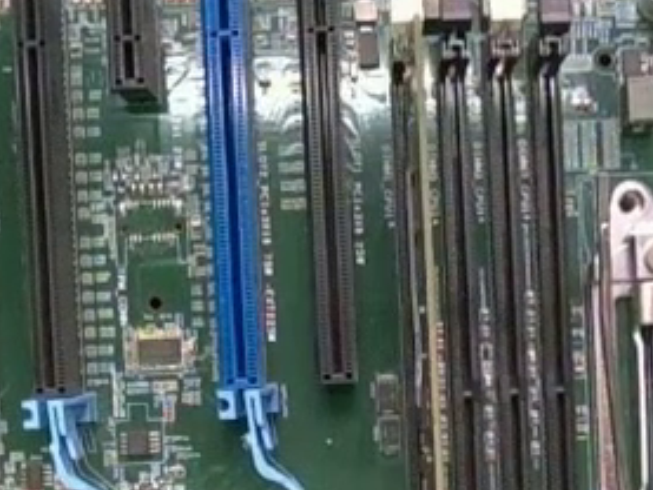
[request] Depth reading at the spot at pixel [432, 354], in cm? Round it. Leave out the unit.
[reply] 20
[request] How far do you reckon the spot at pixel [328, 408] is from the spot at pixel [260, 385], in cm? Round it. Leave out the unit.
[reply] 2
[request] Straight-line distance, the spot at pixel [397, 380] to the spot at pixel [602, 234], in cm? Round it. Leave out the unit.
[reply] 5
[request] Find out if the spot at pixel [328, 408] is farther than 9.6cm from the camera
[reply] yes
